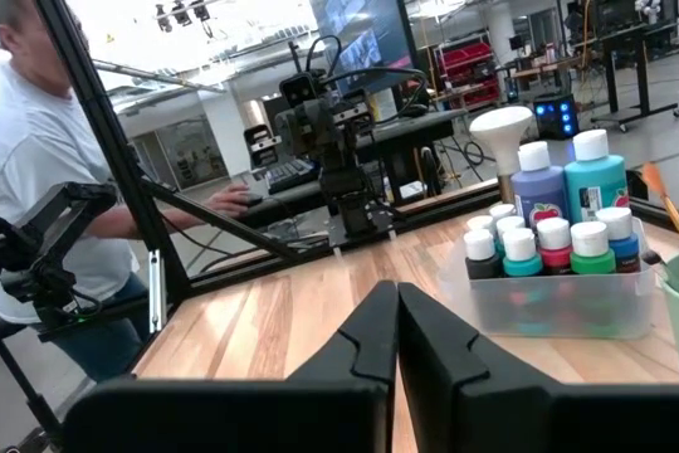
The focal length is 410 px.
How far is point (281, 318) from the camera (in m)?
0.58
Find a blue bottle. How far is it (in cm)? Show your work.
Location: (597, 171)
Opposite edges: (590, 132), (599, 209)
Span in the image = sqrt((599 - 590)^2 + (209 - 132)^2) = 78 px
True span ≈ 7.1 cm
Depth = focal length * true span / span in the image = 410 * 7.1 / 78 = 37.3 cm
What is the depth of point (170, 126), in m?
4.59
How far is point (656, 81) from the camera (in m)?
5.00
